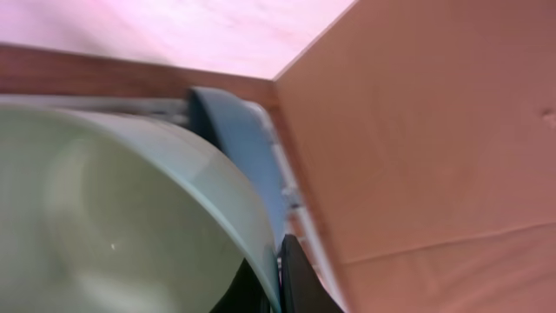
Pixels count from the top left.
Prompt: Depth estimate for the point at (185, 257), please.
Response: Somewhere near 12.9 cm.

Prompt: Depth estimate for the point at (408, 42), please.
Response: Somewhere near 41.2 cm.

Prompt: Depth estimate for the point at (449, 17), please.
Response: Somewhere near 37.1 cm.

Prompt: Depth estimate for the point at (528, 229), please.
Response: Somewhere near 33.5 cm.

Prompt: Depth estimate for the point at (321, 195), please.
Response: Somewhere near 55.7 cm.

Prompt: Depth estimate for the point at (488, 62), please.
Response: Somewhere near 34.6 cm.

